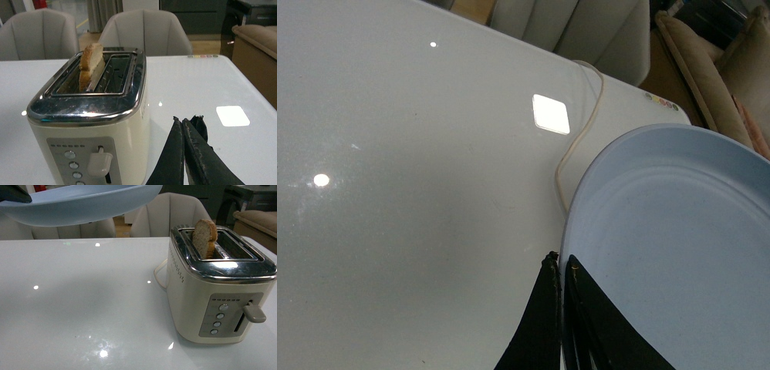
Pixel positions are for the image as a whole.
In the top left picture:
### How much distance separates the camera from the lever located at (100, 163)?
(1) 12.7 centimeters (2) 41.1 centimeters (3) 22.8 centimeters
(3)

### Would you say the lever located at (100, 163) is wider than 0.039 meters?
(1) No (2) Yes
(1)

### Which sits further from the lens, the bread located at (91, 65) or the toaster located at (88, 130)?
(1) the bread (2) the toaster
(1)

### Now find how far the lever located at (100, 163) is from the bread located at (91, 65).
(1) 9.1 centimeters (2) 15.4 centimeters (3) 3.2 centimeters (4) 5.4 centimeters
(2)

